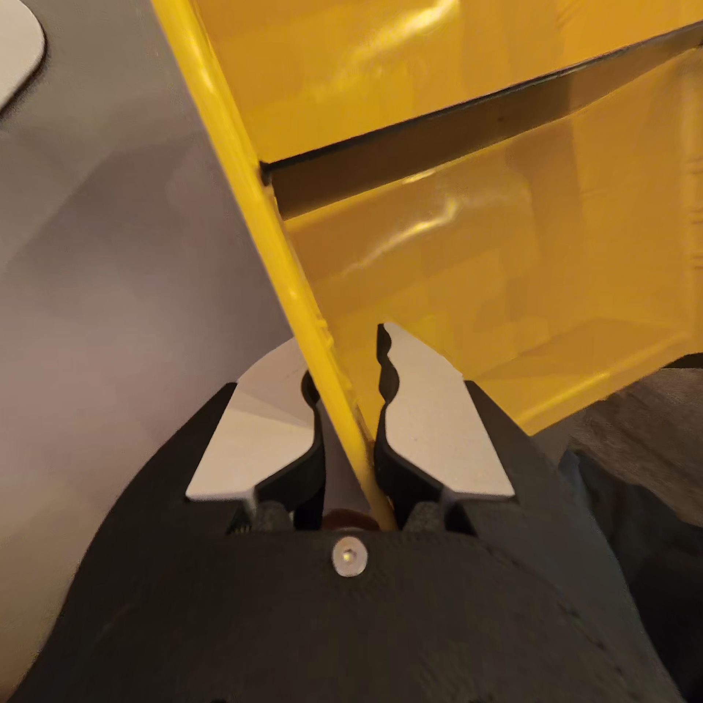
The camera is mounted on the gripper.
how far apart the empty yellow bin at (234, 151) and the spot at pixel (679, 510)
about 158.1 cm
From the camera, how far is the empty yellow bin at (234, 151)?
about 6.5 cm
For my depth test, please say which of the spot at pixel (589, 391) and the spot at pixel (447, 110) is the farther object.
the spot at pixel (589, 391)
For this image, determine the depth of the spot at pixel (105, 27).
about 18.2 cm
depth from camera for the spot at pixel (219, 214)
about 18.5 cm
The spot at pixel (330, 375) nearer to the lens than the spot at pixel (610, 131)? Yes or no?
yes
